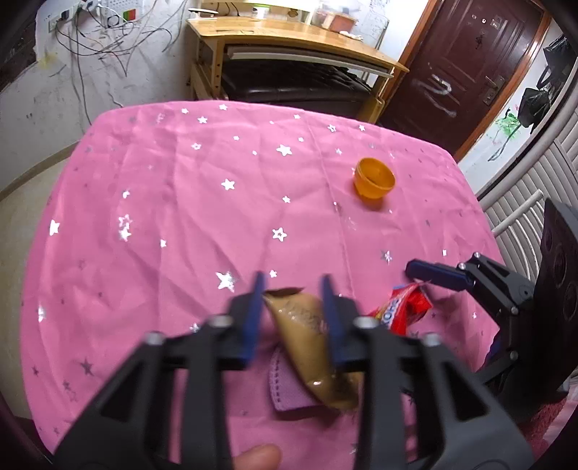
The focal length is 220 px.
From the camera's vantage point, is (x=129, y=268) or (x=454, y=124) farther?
(x=454, y=124)

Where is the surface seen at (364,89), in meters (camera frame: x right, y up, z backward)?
(0.439, 0.841, -1.117)

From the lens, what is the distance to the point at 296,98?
930 mm

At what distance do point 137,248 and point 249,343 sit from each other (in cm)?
11.0

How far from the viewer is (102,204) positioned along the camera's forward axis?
13.2 cm

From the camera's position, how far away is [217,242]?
0.477 ft

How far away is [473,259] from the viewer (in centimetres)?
14.6

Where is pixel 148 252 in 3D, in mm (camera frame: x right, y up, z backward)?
(-98, -16, -128)

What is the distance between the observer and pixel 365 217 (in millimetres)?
191

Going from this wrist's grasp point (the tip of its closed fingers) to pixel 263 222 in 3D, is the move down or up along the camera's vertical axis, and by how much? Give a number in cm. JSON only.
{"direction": "up", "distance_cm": 3.9}

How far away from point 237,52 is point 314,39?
0.329m

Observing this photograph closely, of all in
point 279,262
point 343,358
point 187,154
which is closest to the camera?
point 343,358

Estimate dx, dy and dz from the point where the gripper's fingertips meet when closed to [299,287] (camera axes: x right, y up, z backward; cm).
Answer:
(0.5, -0.4, -1.3)

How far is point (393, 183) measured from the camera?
195 millimetres

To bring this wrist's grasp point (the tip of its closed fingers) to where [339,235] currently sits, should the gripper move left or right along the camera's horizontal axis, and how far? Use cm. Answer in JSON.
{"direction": "right", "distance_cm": 3.7}

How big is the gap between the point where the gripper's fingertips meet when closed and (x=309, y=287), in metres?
0.019

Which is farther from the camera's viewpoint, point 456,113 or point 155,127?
point 456,113

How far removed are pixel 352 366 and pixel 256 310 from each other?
45mm

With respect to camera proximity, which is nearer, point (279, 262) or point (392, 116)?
point (279, 262)

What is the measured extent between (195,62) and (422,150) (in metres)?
1.257

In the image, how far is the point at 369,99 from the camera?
116.7 cm

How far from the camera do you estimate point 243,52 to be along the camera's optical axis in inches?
23.84

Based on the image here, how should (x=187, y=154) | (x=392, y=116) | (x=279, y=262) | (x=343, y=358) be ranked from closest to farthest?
1. (x=343, y=358)
2. (x=279, y=262)
3. (x=187, y=154)
4. (x=392, y=116)

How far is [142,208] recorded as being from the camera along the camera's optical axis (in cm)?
14.1

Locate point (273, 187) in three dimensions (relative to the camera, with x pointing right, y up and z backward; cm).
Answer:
(-1.6, 3.4, -18.2)

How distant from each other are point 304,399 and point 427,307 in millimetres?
98

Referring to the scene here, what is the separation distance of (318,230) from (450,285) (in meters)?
0.119
